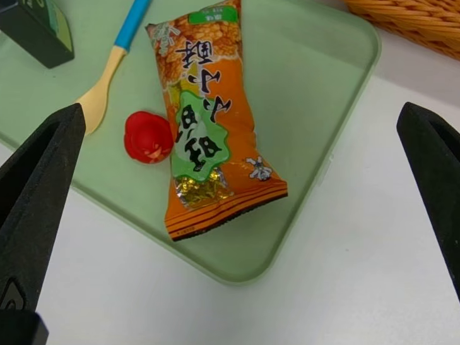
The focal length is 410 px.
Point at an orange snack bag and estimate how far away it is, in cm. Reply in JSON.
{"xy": [224, 181], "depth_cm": 31.9}
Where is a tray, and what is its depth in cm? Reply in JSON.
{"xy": [312, 47], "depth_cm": 39.1}
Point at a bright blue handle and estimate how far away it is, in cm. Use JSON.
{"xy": [141, 4], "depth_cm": 42.7}
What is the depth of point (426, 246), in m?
0.32
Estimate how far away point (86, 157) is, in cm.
40.4
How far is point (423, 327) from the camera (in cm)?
30.3
